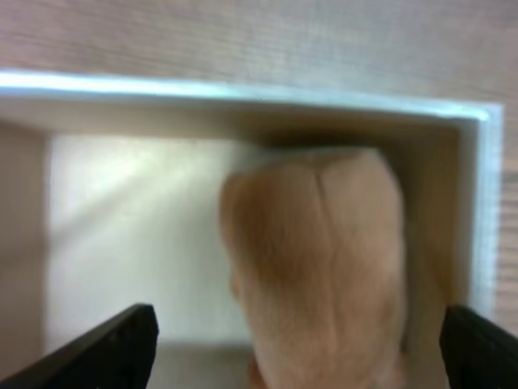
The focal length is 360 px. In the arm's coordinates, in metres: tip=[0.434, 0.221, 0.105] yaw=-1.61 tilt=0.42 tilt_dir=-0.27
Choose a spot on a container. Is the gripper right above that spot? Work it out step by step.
Container: at (93, 158)
Spot straight below the gripper: (282, 285)
Gap right in the picture ≈ -0.101 m
Gap up in the picture ≈ 0.053 m
Picture right, in the arm's axes = (cos(yaw), sin(yaw)) = (cos(-1.61), sin(-1.61)) = (-0.039, -0.999)
Picture up, in the arm's axes = (-sin(yaw), cos(yaw)) = (0.999, -0.039)
Move = gap right · picture right + gap up · picture up = -0.101 · (-0.039, -0.999) + 0.053 · (0.999, -0.039) = (0.057, 0.099) m
Target = tip + move = (0.434, 0.221) + (0.057, 0.099) = (0.491, 0.320) m
Length of the move = √(0.057² + 0.099²) = 0.114 m
Lined up (within 0.02 m)? 0.114 ≥ 0.02, so no
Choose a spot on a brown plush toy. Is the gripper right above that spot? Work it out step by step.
Brown plush toy: at (312, 214)
Spot straight below the gripper: (282, 285)
Gap right in the picture ≈ 0.010 m
Gap up in the picture ≈ 0.027 m
Picture right, in the arm's axes = (cos(yaw), sin(yaw)) = (cos(-1.61), sin(-1.61)) = (-0.039, -0.999)
Picture up, in the arm's axes = (-sin(yaw), cos(yaw)) = (0.999, -0.039)
Move = gap right · picture right + gap up · picture up = 0.010 · (-0.039, -0.999) + 0.027 · (0.999, -0.039) = (0.027, -0.011) m
Target = tip + move = (0.434, 0.221) + (0.027, -0.011) = (0.461, 0.210) m
Length of the move = √(0.027² + (-0.011)²) = 0.029 m
Lined up (within 0.02 m)? 0.029 ≥ 0.02, so no
